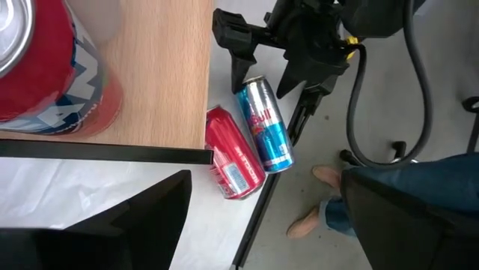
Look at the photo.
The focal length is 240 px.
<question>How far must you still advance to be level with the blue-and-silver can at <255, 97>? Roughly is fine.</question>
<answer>23 centimeters</answer>
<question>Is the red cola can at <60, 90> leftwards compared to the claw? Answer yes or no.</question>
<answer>yes</answer>
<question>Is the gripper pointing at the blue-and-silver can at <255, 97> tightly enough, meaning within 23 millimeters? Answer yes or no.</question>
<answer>yes</answer>
